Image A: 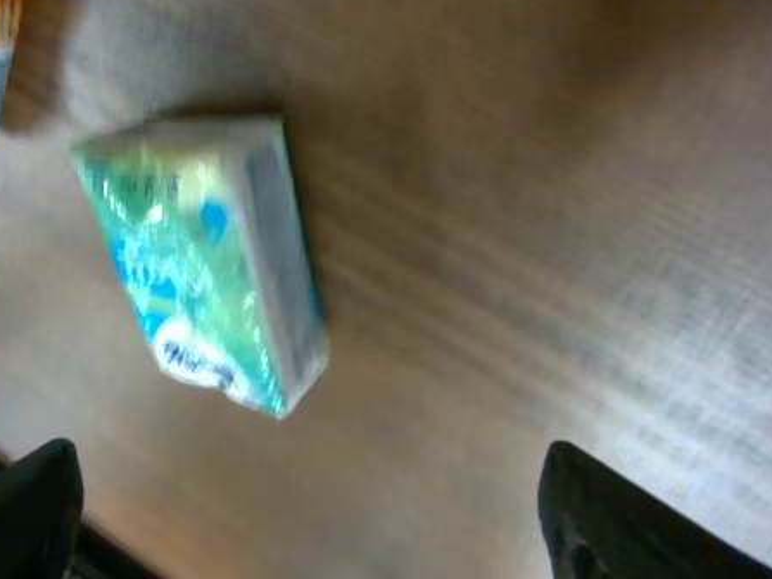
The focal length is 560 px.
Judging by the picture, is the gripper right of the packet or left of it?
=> right
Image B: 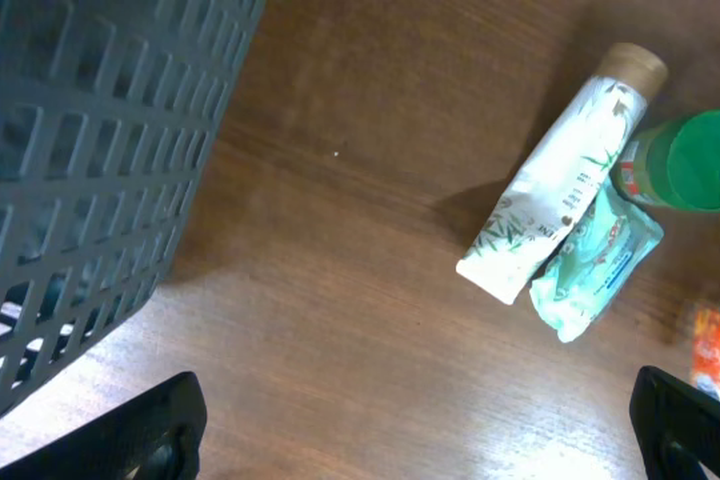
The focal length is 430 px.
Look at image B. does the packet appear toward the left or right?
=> right
